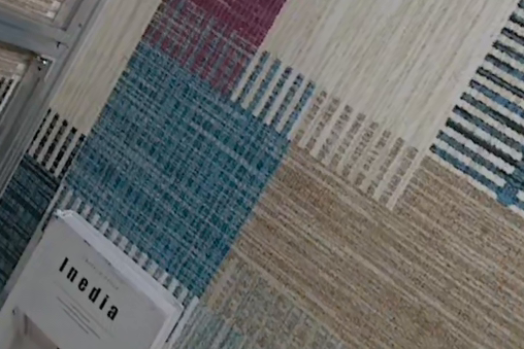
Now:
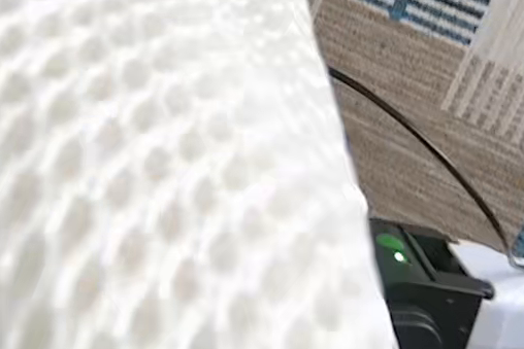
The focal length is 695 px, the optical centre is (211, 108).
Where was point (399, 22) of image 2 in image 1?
[508, 207]
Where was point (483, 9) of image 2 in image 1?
out of view
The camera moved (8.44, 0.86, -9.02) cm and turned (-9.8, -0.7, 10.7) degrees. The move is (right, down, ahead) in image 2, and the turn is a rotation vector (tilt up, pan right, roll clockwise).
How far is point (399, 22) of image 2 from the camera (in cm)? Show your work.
In image 1: (508, 207)
Lens distortion: small
Without the rotation = (508, 207) rotated by (9.8, 0.7, -10.7) degrees = (519, 31)
Shift in x = 519 − 399 = 120 px
Pixels from centre = 519 − 211 = 308 px
Depth = (focal length × move right − pixels from centre × move ahead) / shift = (695 × 8.44 − 308 × (-9.02)) / 120 = (5865.8 − (-2778.16)) / 120 = 8643.96 / 120 = 72.0 cm
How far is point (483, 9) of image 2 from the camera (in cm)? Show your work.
In image 1: out of view, so can't triangulate
Estimated depth ≈ 69.4 cm
